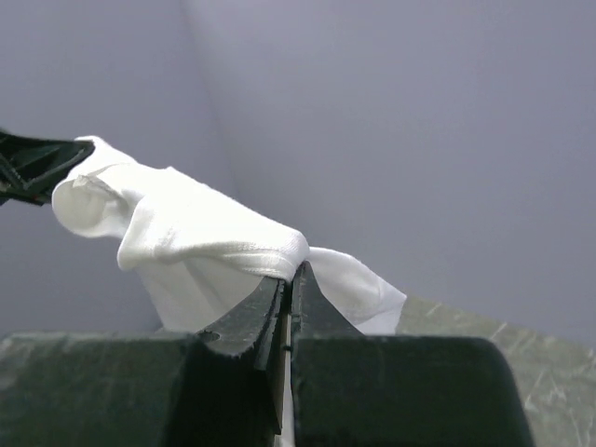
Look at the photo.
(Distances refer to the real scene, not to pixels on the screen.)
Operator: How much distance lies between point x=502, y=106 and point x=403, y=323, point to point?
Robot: 52.0 centimeters
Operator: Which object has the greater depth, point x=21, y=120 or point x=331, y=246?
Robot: Point x=331, y=246
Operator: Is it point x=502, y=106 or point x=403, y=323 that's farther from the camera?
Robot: Point x=403, y=323
